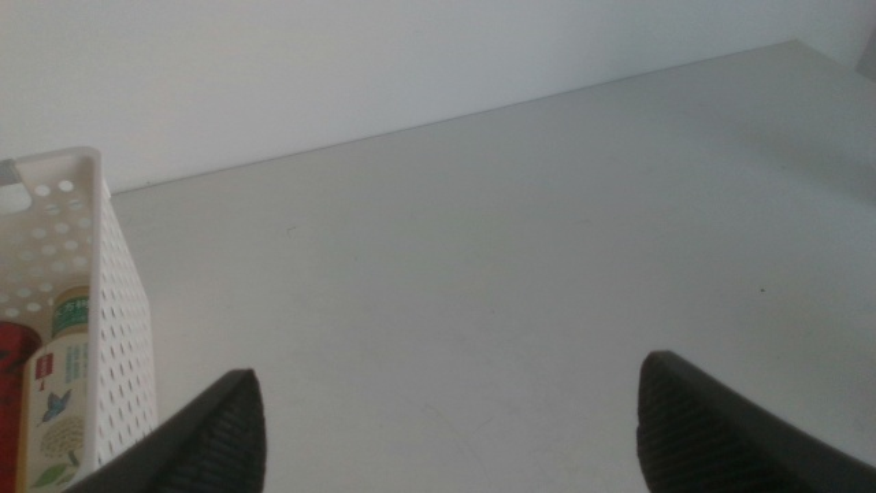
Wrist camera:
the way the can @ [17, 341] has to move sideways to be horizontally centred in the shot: right.
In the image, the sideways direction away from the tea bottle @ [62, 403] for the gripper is right.
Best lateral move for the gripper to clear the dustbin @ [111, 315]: right.
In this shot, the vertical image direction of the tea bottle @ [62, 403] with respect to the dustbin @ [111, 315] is down.
